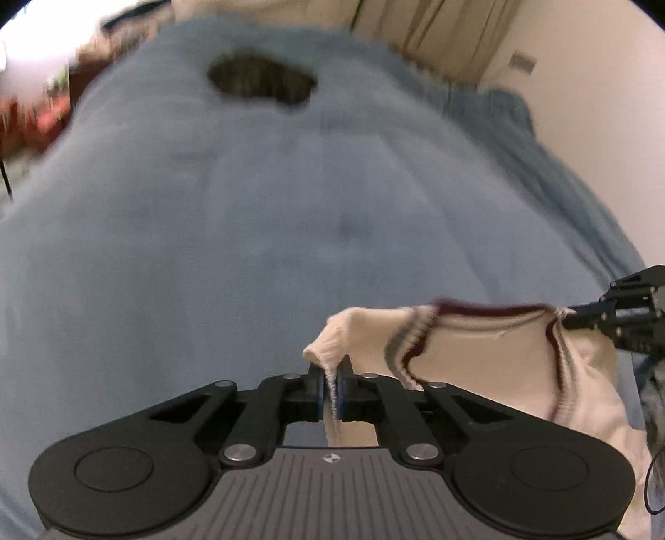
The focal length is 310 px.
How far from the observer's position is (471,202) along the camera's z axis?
43.4 centimetres

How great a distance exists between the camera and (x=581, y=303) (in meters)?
0.34

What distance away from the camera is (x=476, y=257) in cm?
36.0

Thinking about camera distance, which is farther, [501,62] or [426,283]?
[501,62]

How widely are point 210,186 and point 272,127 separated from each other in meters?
0.22

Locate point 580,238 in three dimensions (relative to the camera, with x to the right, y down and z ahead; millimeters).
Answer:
(714, -146, 679)

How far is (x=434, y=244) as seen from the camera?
357 millimetres

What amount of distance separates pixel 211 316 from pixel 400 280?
7.26 inches

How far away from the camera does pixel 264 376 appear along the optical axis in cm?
21.4

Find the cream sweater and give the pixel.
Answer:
(491, 353)

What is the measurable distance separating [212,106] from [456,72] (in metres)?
1.32

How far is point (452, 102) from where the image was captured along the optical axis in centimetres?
105.4

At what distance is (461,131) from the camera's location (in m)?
0.93

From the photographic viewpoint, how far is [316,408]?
0.10 m

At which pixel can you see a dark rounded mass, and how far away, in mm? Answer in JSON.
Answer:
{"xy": [261, 81], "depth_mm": 603}

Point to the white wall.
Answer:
(602, 104)

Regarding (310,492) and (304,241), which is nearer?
(310,492)

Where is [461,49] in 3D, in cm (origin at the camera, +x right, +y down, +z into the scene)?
(61.7, -116.6, 107.3)

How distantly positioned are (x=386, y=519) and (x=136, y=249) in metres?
0.28

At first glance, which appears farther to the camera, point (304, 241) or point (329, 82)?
point (329, 82)
